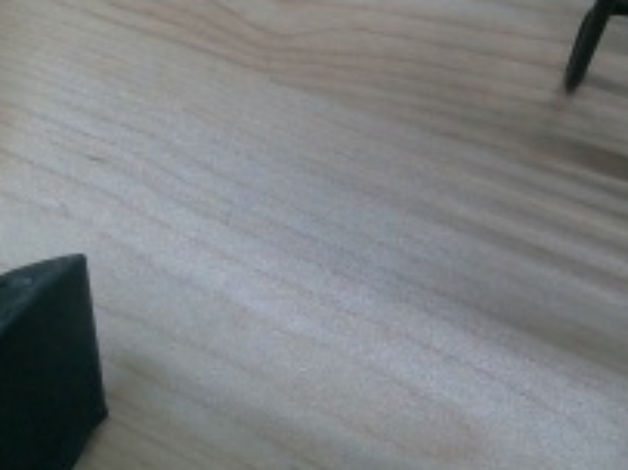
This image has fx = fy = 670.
1. How far into the scene is the point at x=177, y=177, counting from the camera? Report lengths in cm. A rough figure will do.
~12 centimetres
2. How far into the scene is the point at x=153, y=119, counting from the camera? Report lengths in cm. A rough figure will do.
~12 centimetres
3. How far into the scene is the point at x=447, y=26, counting from the camera? Report lengths in cm. A rough figure will do.
~13 centimetres
4. How far into the scene is the point at x=626, y=434, counting from the camera? Report lengths in cm. A rough figure will do.
~9 centimetres
5. How far into the scene is the point at x=431, y=310, counting from the camera? Report lengths in cm. A rough figure will do.
~10 centimetres
6. How far into the scene is the point at x=338, y=397, counting from the camera? Report lengths in cm. A rough figure will do.
~10 centimetres
